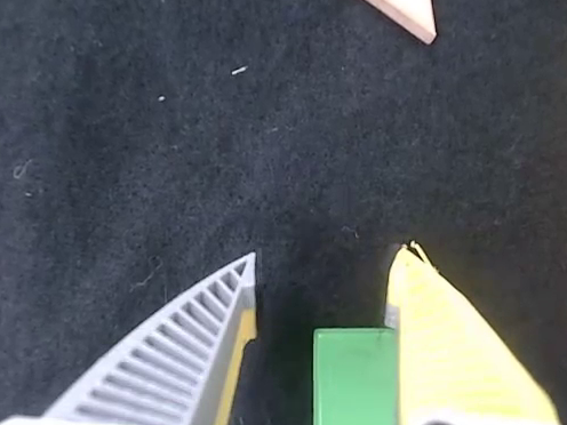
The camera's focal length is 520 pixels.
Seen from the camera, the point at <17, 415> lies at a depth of 5.4 inches.
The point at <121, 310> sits 5.4 inches from the camera.
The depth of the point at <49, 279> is 5.4 inches.
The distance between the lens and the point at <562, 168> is 5.3 inches.
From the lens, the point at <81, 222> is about 5.4 inches away.
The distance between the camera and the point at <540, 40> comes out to 5.3 inches.
